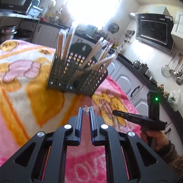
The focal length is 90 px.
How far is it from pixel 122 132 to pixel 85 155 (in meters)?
0.167

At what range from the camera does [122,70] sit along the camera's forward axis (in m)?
0.911

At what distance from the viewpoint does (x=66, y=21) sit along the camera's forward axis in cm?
141.4

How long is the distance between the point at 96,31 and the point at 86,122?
2082 millimetres

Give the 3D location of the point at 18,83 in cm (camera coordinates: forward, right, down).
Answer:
(18.4, -21.0, -2.1)

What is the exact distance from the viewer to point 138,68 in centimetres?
113.9

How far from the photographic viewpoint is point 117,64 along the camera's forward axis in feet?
3.260

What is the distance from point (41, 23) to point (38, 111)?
1.583 meters

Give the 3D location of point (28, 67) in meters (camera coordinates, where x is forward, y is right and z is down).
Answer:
(0.256, -0.237, -0.092)

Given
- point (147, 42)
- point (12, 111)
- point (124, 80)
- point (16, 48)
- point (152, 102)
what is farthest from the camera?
point (147, 42)

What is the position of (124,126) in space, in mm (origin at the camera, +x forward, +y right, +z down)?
(298, 128, 135)

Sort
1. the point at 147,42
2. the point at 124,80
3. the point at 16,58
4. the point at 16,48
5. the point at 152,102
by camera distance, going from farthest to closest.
the point at 147,42
the point at 124,80
the point at 16,48
the point at 16,58
the point at 152,102

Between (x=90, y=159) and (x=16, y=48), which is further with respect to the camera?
(x=16, y=48)

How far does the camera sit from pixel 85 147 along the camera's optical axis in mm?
169

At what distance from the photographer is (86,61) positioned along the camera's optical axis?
0.275 meters

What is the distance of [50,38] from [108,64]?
1.438 metres

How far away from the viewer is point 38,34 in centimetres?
105.7

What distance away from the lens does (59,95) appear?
250 mm

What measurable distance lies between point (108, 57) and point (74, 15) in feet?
6.812

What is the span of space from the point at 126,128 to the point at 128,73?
66.8 centimetres

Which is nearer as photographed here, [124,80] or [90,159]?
[90,159]

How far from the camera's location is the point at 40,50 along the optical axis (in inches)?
16.53

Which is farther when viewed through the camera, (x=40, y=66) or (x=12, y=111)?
(x=40, y=66)
